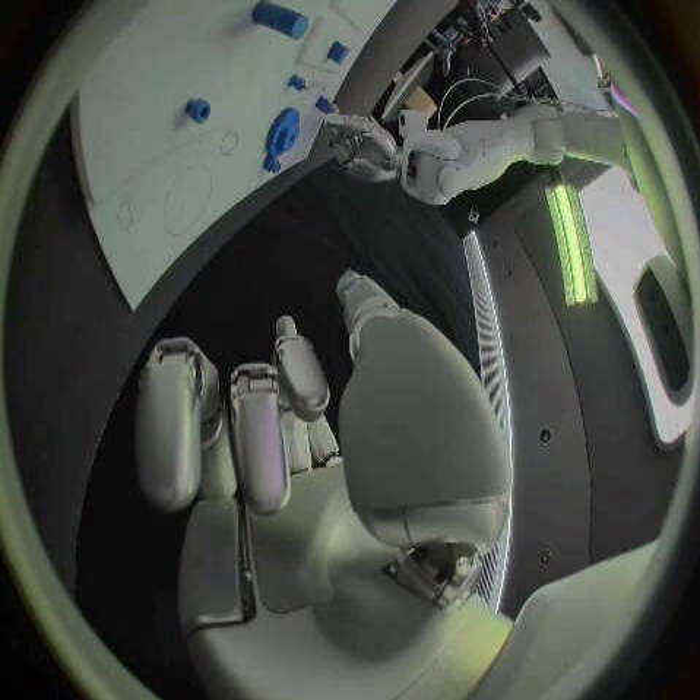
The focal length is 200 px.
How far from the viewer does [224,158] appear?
143 millimetres

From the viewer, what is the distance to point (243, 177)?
0.199 meters

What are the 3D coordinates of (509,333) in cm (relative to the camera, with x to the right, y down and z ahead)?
(143.3, -11.7, 144.5)

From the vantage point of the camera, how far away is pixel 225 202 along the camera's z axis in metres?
0.198

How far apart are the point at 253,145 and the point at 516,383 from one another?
1824 millimetres

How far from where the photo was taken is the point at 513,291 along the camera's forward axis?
1.547 meters

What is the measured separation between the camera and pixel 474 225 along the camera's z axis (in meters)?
2.469

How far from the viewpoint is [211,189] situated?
15.5 centimetres

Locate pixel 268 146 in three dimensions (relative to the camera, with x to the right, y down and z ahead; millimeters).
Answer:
(-107, -217, 196)

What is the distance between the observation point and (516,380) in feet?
4.065

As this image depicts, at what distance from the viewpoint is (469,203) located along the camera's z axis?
2312 millimetres

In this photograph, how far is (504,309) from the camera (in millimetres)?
1570

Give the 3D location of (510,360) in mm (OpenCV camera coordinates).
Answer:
(1351, 67, 1345)
